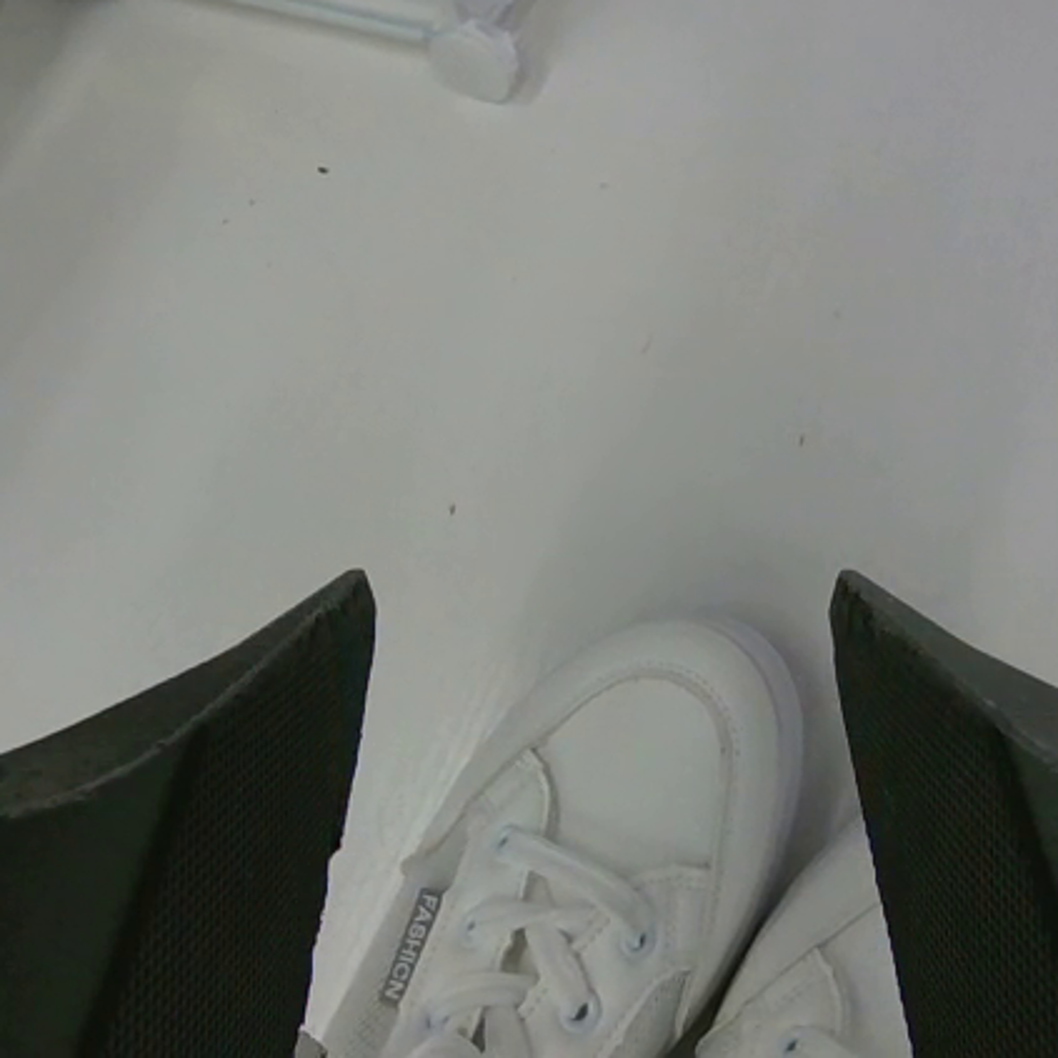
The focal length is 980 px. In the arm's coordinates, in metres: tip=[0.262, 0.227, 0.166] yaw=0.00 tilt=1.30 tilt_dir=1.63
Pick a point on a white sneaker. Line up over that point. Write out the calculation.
White sneaker: pixel (579, 906)
Where the gripper would land: (700, 719)
Gap right in the image ≈ -0.028 m
Gap up in the image ≈ -0.043 m
Image right, in the arm's axes = (cos(yaw), sin(yaw)) = (cos(0.00), sin(0.00)) = (1.000, 0.000)
Image up, in the arm's axes = (-sin(yaw), cos(yaw)) = (0.000, 1.000)
Move = gap right · image right + gap up · image up = -0.028 · (1.000, 0.000) + (-0.043) · (0.000, 1.000) = (-0.028, -0.043) m
New position = tip + move = (0.262, 0.227) + (-0.028, -0.043) = (0.234, 0.184) m
Length of the move = √((-0.028)² + (-0.043)²) = 0.051 m
Lined up already (within 0.02 m)? 0.051 ≥ 0.02, so no
